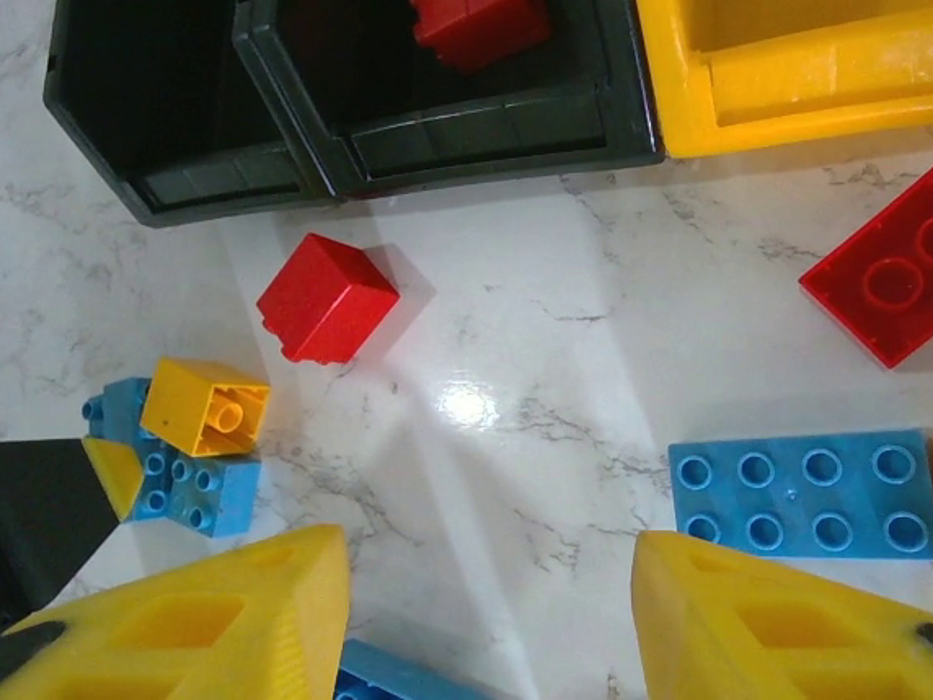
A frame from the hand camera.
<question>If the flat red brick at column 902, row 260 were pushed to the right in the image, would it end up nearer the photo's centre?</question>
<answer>No.</answer>
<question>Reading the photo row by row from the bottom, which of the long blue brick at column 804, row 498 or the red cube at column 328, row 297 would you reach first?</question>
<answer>The long blue brick.</answer>
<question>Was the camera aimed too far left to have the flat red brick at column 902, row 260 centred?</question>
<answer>Yes.</answer>
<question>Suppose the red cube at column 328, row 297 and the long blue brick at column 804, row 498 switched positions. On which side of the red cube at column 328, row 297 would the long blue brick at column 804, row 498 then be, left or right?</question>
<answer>Left.</answer>
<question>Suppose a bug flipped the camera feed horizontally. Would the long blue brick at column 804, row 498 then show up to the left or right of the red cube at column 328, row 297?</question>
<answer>Left.</answer>
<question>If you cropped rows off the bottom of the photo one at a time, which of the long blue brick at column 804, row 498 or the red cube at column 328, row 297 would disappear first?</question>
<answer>The long blue brick.</answer>
